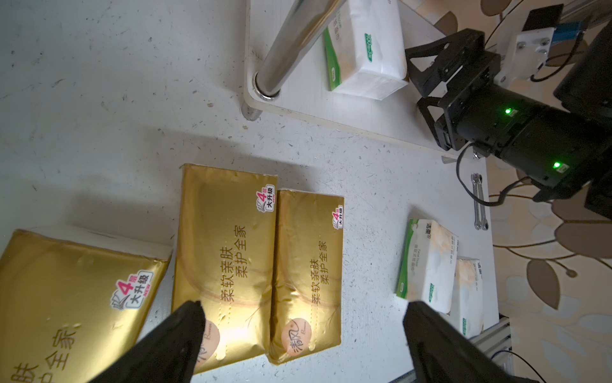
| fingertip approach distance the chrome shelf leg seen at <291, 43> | 12.5 centimeters |
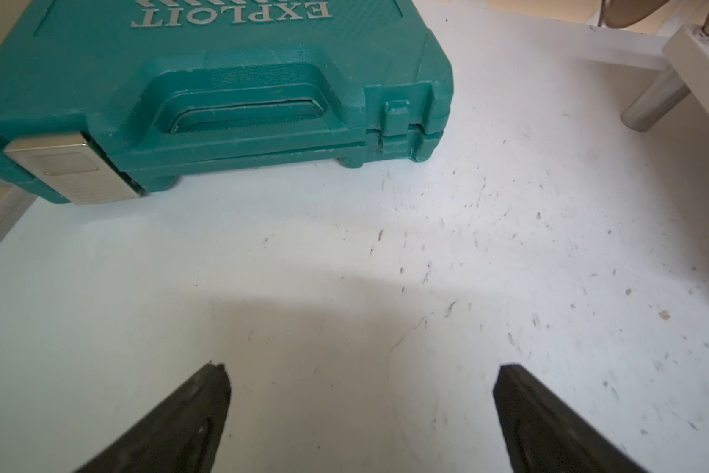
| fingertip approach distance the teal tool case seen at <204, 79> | 11.2 centimeters |
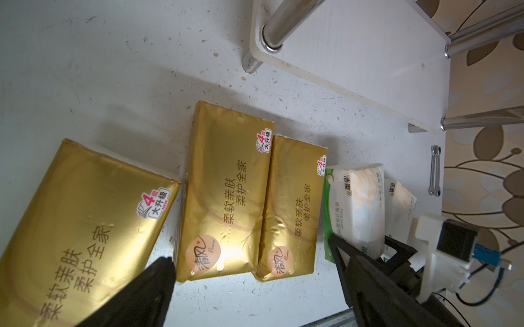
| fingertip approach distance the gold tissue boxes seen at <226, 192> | 8.0 centimeters |
